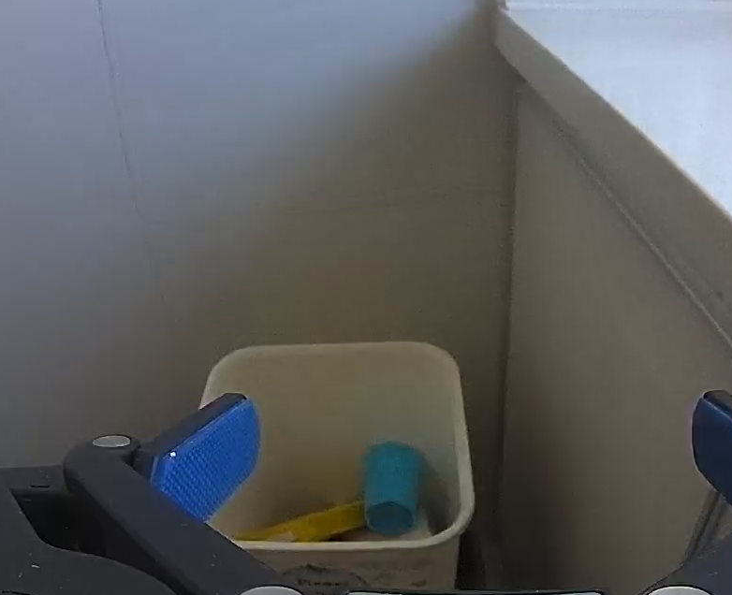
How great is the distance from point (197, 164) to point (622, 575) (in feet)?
1.56

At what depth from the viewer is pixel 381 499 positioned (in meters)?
0.58

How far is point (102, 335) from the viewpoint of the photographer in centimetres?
68.6

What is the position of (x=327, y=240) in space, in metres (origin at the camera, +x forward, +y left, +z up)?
(0.646, 0.036, 0.052)

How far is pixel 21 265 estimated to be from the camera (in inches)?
25.05

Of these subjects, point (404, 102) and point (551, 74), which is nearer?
point (551, 74)

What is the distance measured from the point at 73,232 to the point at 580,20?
48.4 centimetres

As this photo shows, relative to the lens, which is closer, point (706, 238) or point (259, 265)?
point (706, 238)

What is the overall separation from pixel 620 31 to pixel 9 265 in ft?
1.93

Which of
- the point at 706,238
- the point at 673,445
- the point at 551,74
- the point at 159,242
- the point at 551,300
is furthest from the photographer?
the point at 159,242

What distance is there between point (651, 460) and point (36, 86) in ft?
1.83

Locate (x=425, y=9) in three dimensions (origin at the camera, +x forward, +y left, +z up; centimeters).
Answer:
(53.6, -4.4, 23.3)

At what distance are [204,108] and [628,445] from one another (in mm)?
424

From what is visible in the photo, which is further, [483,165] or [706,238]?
[483,165]

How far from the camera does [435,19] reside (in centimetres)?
54.0

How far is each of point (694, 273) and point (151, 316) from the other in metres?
0.53

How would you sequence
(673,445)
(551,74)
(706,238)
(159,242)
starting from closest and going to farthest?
(706,238) < (673,445) < (551,74) < (159,242)

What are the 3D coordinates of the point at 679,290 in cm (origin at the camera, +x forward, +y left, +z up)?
(31.8, -15.2, 0.2)

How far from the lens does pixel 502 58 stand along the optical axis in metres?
0.56

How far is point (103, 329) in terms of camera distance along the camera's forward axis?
0.68 meters

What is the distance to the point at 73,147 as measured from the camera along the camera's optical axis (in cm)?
57.8

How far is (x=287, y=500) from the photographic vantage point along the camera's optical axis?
69.6 centimetres

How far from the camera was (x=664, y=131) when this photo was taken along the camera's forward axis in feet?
0.98
